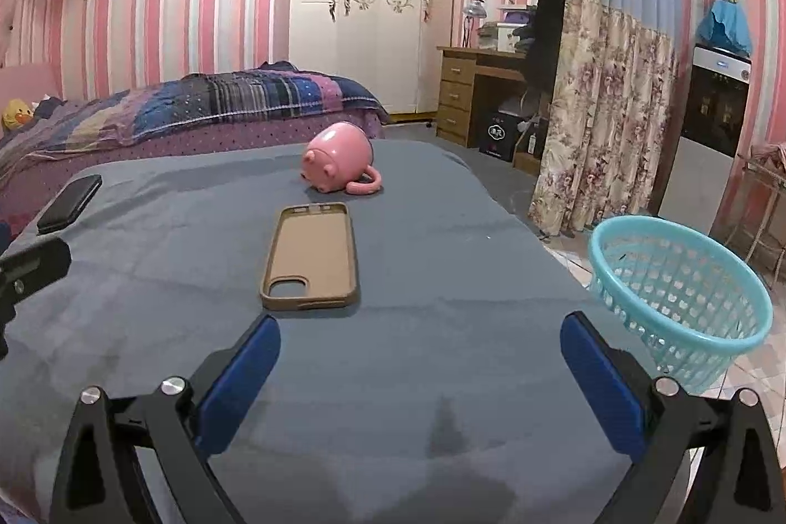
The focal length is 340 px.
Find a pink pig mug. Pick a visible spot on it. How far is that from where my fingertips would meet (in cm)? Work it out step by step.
Where the fingertips would meet: at (421, 308), depth ≈ 12.9 cm
Pink pig mug: at (338, 156), depth ≈ 39.1 cm
Forward = object depth - fingertip depth = 39.1 - 12.9 = 26.2 cm
Right of the fingertips ≈ -9.5 cm
Down from the fingertips ≈ -10.4 cm
Distance = √(forward² + right² + down²) = √(26.2² + (-9.5)² + (-10.4)²) = 29.7 cm
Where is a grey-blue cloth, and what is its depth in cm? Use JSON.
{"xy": [421, 424], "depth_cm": 16.0}
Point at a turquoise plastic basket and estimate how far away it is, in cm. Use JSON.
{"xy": [699, 309], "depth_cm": 34.2}
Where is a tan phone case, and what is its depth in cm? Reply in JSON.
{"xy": [313, 246], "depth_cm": 29.9}
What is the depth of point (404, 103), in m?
3.051
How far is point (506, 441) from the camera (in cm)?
15.0
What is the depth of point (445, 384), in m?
0.186
